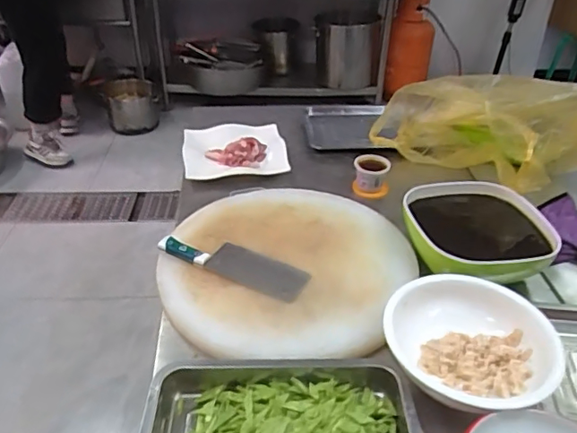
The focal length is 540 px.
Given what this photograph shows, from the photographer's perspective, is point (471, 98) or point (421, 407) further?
point (471, 98)

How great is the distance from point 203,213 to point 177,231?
0.078 m

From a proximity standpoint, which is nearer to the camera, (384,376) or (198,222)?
(384,376)

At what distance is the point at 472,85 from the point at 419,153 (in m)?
0.215

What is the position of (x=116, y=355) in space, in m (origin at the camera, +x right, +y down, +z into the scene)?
(-0.623, 0.501, 1.932)

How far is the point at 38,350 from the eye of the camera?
1950mm

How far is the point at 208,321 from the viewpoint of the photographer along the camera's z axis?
0.856m

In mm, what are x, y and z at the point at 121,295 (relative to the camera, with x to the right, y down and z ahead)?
(-668, 315, 2137)

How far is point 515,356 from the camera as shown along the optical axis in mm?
799

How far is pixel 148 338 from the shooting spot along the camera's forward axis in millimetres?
1992

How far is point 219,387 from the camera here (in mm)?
772

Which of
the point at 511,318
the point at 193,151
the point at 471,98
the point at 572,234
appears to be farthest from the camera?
the point at 193,151

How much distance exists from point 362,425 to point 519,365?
267mm

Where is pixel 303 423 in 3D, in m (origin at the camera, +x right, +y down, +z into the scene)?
(0.018, 0.264, 0.685)

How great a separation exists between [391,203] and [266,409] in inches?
23.01

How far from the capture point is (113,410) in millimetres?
1732

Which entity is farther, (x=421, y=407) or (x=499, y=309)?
(x=499, y=309)

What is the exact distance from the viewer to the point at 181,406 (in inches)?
30.02

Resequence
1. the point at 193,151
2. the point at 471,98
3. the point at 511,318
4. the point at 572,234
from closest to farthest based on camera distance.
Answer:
the point at 511,318, the point at 572,234, the point at 471,98, the point at 193,151

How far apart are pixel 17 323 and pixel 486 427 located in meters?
1.856

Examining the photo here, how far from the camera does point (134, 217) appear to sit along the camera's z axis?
2.577 m

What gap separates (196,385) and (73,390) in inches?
49.87

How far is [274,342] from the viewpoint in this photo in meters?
0.830
